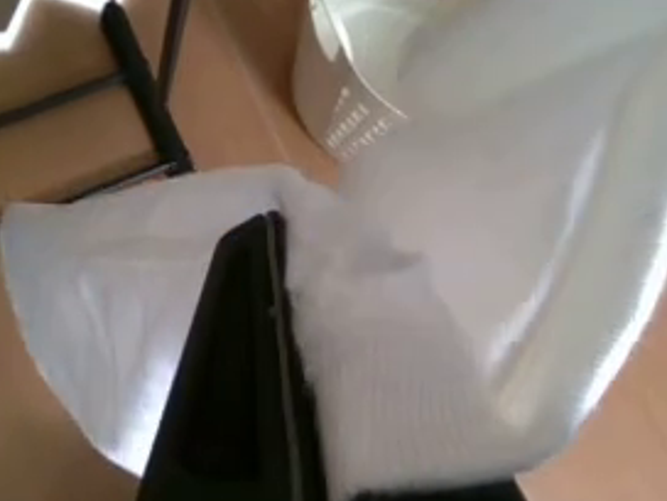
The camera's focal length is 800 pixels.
Report the depth value at the point at column 258, row 131. Give it in m. Answer in JSON.
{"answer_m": 1.34}
Is the point at column 8, row 403 in excess of 0.5 m from the lens? Answer in JSON.
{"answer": true}
Check whether the point at column 30, row 492 lies at a greater depth than the point at column 288, row 114. Answer in JSON.
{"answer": false}
